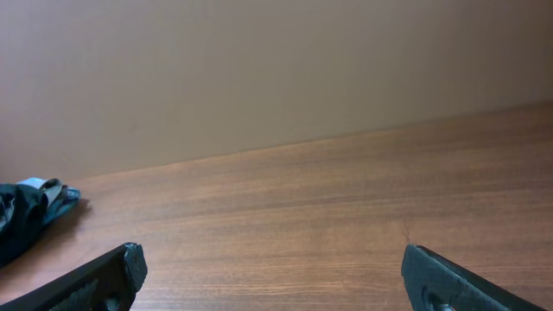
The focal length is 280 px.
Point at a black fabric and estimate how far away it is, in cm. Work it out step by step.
Pixel: (22, 197)
Endpoints: (23, 185), (23, 250)
Apparent span = 250 - 185 = 65 px
Actual span ~ 11.5 cm
Distance from the camera = focal length * actual span / apparent span = 280 * 11.5 / 65 = 49.5 cm
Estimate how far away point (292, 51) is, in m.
0.544
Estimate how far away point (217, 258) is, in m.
0.367
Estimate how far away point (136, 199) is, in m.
0.578
